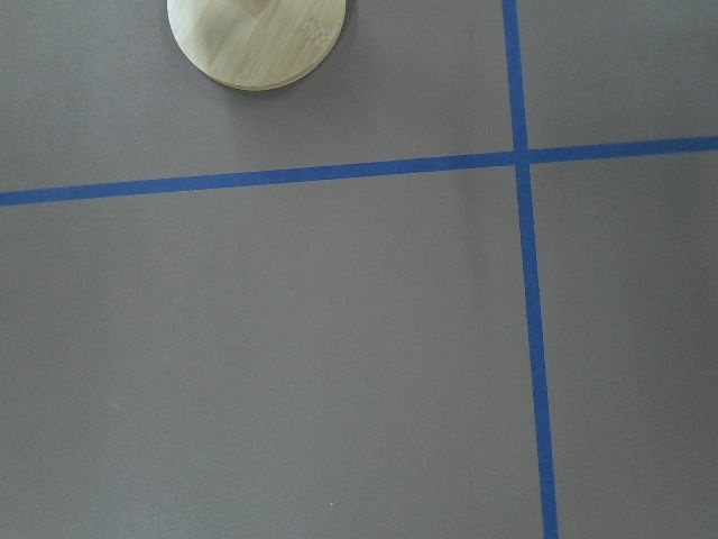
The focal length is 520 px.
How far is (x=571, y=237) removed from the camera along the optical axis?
14.23 inches

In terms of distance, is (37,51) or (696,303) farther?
(37,51)

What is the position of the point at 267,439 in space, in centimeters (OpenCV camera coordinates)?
(-6.5, 11.8, 37.0)

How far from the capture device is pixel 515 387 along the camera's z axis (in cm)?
36.1

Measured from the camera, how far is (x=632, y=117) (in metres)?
0.361

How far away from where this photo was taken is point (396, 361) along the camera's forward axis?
366 mm

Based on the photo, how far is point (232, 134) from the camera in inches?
14.79

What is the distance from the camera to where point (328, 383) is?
36.8 centimetres

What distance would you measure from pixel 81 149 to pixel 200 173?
0.091 m

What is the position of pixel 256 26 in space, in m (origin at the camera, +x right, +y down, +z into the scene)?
(-0.072, -0.172, 0.364)

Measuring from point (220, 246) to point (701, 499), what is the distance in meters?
0.376

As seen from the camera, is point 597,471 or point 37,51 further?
point 37,51

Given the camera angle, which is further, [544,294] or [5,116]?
[5,116]

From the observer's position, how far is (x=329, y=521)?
0.366 meters

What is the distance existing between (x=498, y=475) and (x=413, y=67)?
291mm

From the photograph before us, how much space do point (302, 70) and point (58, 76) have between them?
0.602 ft

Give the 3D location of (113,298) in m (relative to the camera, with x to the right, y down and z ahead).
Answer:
(-0.178, 0.018, 0.378)

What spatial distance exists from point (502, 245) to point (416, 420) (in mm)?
136

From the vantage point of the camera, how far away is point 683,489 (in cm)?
35.3

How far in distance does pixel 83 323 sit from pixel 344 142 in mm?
230

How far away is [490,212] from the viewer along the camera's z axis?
14.36 inches
